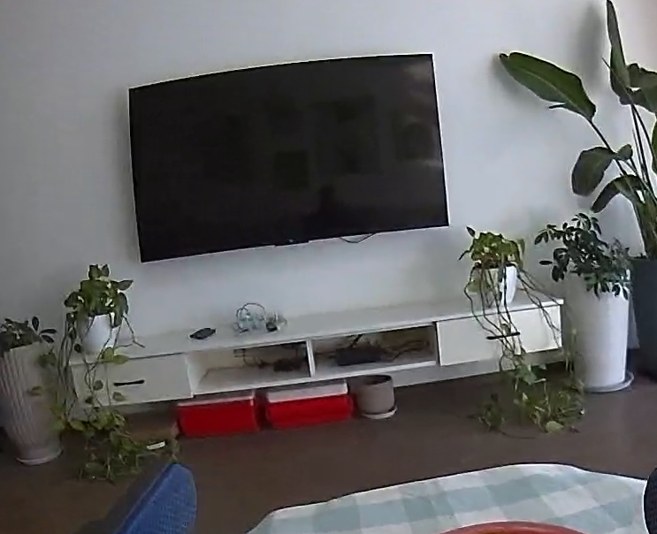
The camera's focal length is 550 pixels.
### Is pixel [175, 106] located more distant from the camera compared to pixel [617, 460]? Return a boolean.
true

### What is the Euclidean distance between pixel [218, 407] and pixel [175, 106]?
130 cm

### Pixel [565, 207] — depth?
239 cm

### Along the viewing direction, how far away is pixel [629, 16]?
239 cm

